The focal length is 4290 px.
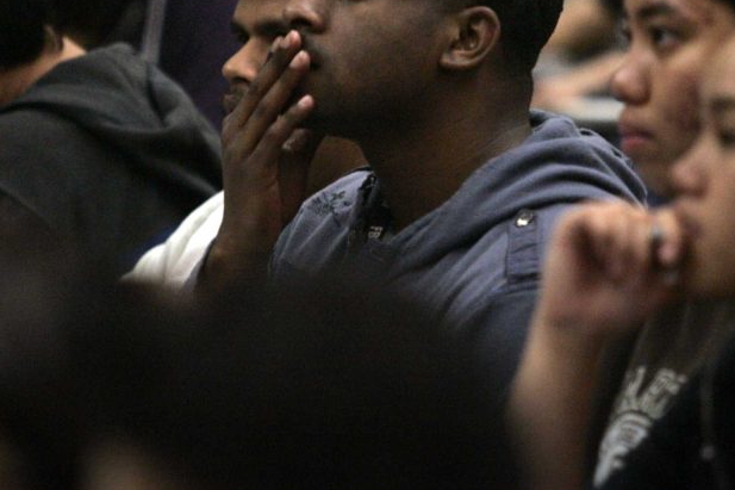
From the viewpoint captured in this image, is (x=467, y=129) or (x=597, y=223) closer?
(x=597, y=223)

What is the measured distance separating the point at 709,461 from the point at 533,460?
1.15 meters

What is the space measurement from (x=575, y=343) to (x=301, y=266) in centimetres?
134

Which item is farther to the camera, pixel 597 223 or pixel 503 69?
pixel 503 69

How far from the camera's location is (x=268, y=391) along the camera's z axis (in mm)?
2194

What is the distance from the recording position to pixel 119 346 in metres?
2.58

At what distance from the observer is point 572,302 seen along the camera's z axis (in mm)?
3649

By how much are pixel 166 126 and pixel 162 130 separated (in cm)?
8

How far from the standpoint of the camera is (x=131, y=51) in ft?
20.0

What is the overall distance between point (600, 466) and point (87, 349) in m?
1.66

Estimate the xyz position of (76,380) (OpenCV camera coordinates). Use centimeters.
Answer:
(-18, 9, 272)

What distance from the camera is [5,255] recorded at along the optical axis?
313cm

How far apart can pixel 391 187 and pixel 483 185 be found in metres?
0.25

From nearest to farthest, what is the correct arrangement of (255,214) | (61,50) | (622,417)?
1. (622,417)
2. (255,214)
3. (61,50)

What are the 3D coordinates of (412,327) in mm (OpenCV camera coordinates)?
(24, 44, 2280)

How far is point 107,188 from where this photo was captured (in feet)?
18.7

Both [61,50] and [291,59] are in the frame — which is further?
[61,50]

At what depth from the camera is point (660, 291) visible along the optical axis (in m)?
3.63

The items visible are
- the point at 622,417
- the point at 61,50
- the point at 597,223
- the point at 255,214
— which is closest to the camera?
the point at 597,223

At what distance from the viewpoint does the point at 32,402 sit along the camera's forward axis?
2754 mm

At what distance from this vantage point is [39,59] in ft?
19.7

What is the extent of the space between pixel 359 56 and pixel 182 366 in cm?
258

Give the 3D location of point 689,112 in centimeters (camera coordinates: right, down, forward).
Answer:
(32, -13, 432)
